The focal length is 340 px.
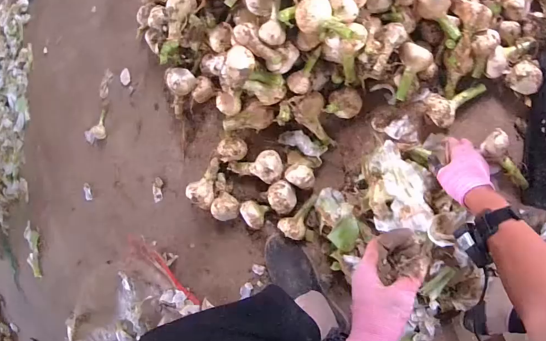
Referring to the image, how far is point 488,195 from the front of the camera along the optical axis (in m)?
0.388

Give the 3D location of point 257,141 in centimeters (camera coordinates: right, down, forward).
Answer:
(-3.1, -5.5, 67.2)

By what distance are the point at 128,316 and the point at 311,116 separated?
697 mm

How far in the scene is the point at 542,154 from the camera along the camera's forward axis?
0.454m

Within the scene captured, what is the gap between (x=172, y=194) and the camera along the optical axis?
745mm

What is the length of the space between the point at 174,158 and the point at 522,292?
0.676 meters

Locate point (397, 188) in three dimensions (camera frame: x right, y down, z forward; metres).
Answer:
(0.201, 0.032, 0.532)

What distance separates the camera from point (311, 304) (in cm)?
56.7

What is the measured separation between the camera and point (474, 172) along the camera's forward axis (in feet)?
1.347

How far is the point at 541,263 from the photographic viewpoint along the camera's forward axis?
0.267m

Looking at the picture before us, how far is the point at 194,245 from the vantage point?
715mm

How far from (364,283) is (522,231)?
7.71 inches

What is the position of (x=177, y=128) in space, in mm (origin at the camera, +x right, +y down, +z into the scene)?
(-212, -80, 723)

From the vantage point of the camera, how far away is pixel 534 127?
483 millimetres

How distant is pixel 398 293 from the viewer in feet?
0.994
